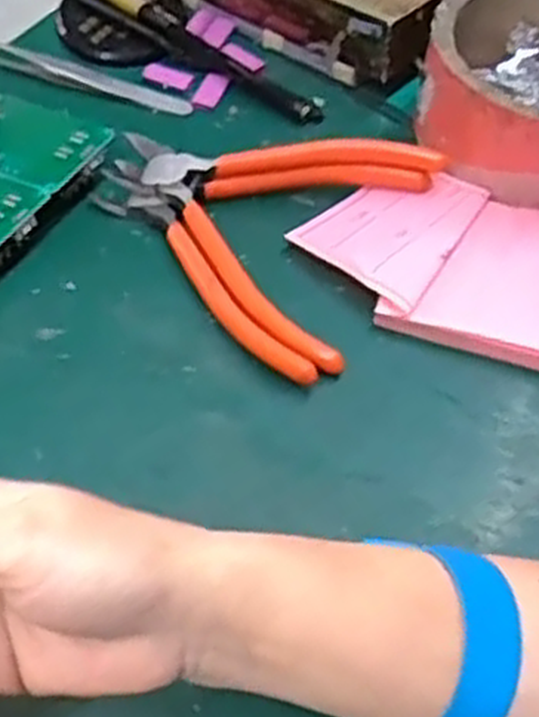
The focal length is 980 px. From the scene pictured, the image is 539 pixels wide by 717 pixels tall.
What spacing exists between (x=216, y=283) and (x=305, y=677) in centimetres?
19.3

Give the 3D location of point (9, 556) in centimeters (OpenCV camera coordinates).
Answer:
(-6.5, 5.0, 24.1)

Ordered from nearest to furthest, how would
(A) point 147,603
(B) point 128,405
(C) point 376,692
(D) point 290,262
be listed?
1. (A) point 147,603
2. (C) point 376,692
3. (B) point 128,405
4. (D) point 290,262

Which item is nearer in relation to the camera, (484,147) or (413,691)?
(413,691)

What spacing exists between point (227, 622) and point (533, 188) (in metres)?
0.27

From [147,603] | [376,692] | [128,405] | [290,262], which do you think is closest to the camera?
[147,603]

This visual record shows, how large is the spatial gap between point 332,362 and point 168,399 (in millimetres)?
69

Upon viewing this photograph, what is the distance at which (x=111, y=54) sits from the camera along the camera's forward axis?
526 mm

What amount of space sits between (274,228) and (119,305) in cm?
8.4

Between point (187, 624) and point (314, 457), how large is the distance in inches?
5.06

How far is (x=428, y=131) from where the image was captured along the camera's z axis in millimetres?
476

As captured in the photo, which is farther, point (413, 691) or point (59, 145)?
point (59, 145)

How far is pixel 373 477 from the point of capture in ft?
1.24

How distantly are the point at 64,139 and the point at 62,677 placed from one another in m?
0.27

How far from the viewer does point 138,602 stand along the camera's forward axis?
0.25 metres

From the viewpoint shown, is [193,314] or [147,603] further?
[193,314]

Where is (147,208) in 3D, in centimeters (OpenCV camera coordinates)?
(-5.6, -6.7, 44.9)

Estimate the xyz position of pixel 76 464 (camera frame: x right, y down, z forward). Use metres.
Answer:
(-0.074, 0.041, 0.371)

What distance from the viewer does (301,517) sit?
0.36 m

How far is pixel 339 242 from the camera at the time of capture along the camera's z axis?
43.8 cm

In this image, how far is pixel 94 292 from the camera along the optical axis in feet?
1.40

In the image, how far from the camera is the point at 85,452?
1.230 feet

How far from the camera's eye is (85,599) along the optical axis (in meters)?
0.25
